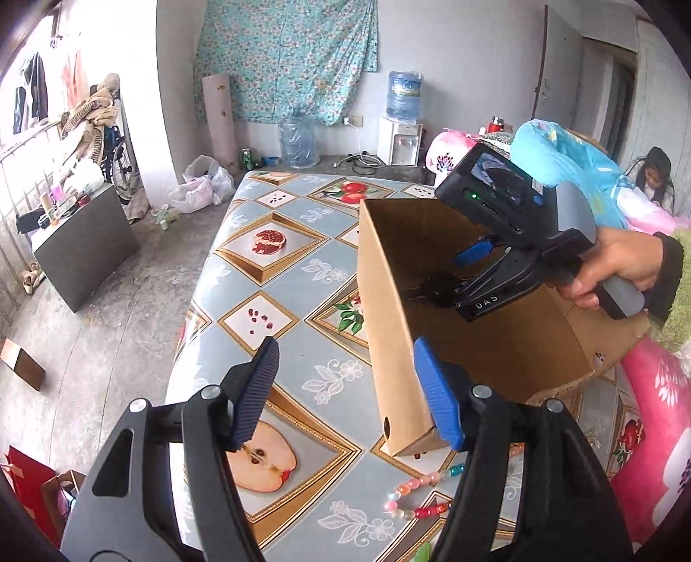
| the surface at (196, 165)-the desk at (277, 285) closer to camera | desk at (277, 285) |
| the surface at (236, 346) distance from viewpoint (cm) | 25.6 |
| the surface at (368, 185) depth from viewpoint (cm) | 54.4 |
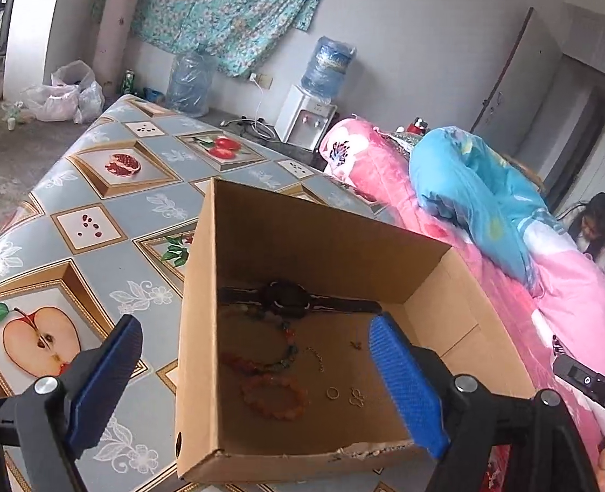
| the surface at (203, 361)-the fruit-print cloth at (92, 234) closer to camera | surface at (203, 361) |
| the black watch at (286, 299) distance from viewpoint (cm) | 34.5 |
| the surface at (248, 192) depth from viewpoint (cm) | 29.0 |
